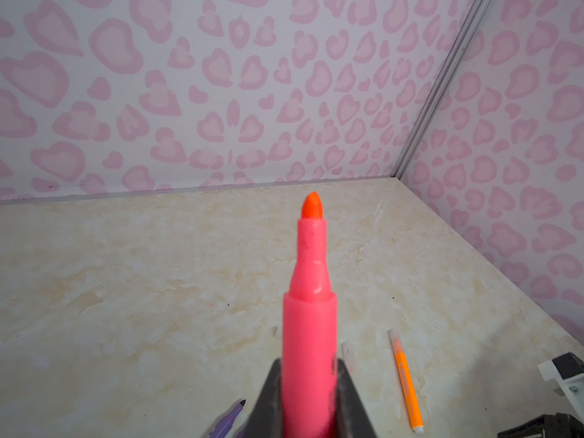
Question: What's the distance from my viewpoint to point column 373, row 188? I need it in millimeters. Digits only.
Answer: 818

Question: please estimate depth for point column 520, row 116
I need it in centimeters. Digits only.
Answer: 63.0

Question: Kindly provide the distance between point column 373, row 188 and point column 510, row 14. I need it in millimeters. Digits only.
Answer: 508

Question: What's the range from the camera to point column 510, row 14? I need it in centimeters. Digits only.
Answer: 62.7

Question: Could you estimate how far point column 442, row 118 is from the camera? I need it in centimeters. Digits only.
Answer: 80.2

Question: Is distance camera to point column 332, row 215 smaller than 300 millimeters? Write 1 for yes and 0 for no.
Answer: 0

